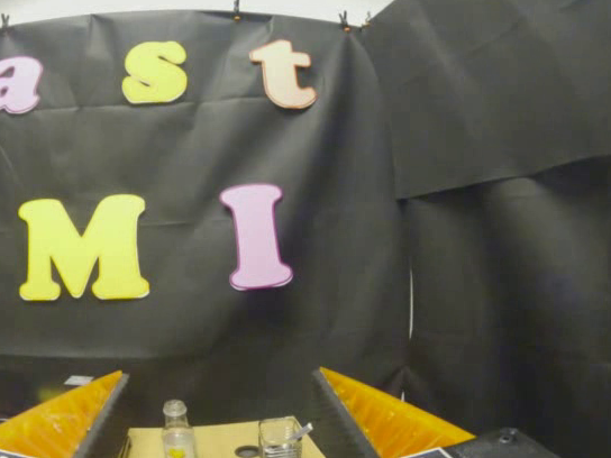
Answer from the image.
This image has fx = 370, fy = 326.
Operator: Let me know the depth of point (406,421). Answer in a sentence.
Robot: The depth is 10.2cm.
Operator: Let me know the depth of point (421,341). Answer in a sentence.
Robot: The depth is 98.7cm.
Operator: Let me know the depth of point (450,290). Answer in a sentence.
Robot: The depth is 90.7cm.
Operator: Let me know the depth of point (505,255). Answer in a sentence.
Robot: The depth is 75.1cm.
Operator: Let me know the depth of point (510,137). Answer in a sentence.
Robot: The depth is 71.0cm.
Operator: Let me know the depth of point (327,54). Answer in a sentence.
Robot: The depth is 110.3cm.
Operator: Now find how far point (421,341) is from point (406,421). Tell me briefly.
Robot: Roughly 98.8cm in a straight line.
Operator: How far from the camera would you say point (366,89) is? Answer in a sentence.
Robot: The camera is 111.6cm from point (366,89).
